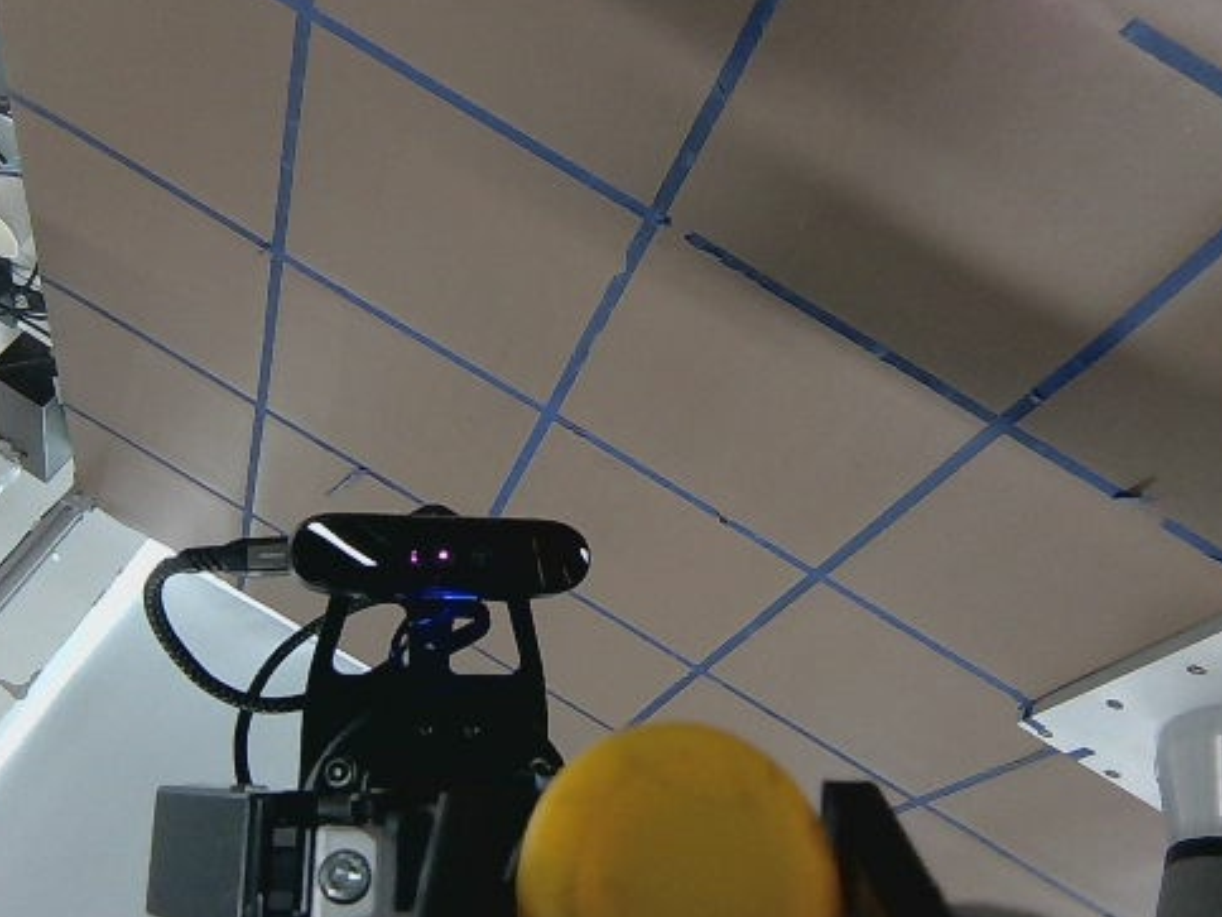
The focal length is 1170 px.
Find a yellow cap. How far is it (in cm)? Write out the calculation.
Pixel: (677, 872)
Edges: (516, 881), (836, 881)
Span in pixels = 836 − 516 = 320 px
Physical span ≈ 3.6 cm
Distance = focal length × physical span ÷ span in pixels = 1170 × 3.6 ÷ 320 = 13.2 cm
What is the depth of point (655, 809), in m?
0.132
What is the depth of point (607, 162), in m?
0.681
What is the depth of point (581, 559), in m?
0.370
